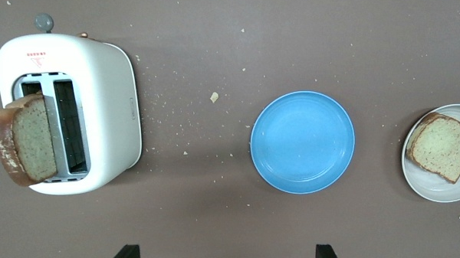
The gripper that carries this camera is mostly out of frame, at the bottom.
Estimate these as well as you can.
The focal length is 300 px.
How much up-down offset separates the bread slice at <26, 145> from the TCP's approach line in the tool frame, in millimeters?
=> up 38
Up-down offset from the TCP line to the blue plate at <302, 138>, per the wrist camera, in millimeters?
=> up 26
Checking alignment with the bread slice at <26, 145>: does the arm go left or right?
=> left
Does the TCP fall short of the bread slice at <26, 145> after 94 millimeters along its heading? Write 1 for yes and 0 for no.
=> 1
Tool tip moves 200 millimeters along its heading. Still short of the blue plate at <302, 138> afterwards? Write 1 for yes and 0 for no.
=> 1
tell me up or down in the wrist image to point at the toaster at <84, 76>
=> up
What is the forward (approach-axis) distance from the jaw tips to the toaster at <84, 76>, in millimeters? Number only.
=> 241
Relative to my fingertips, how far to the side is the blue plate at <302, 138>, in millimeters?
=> right 116
